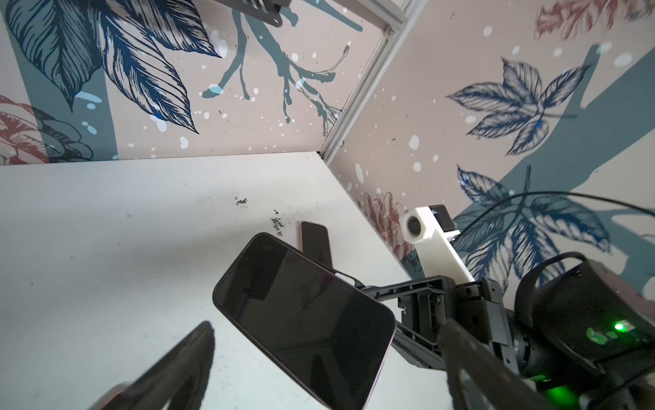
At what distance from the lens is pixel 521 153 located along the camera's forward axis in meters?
0.464

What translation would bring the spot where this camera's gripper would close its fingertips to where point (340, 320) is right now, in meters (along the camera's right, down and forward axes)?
(0.011, 0.034, 0.080)

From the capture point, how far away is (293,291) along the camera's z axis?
0.171 m

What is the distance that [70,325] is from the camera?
0.275 meters

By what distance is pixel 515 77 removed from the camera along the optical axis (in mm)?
453

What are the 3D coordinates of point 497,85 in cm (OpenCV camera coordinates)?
(35.4, -22.0, 47.4)

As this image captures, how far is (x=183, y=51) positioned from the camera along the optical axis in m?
0.396

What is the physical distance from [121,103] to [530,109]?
74.8 centimetres

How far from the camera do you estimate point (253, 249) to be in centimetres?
16.3

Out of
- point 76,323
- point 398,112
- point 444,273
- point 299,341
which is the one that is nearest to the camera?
point 299,341

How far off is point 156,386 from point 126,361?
0.320 meters

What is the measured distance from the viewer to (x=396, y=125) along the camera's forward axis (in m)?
0.646

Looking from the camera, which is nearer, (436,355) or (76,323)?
(436,355)

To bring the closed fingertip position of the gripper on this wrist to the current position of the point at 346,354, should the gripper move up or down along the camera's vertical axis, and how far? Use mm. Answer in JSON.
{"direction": "down", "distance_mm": 53}

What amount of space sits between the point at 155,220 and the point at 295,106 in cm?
41.5

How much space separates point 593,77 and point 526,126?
103 millimetres

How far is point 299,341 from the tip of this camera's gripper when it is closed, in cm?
8.3

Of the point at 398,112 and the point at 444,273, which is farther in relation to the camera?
the point at 398,112

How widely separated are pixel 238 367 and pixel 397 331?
0.264 m

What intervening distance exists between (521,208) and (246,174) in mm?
616

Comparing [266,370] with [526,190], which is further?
[526,190]

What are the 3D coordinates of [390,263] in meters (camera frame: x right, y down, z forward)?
(0.175, 0.161, 0.627)

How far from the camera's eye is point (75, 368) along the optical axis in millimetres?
258

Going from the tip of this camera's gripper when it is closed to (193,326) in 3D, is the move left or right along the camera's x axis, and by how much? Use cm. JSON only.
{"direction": "left", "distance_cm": 19.0}

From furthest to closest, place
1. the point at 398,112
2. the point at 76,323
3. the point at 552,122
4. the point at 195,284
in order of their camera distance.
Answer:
the point at 398,112 → the point at 552,122 → the point at 195,284 → the point at 76,323

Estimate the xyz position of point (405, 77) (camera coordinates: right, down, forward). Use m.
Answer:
(0.210, -0.301, 0.609)

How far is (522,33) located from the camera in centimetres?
43.8
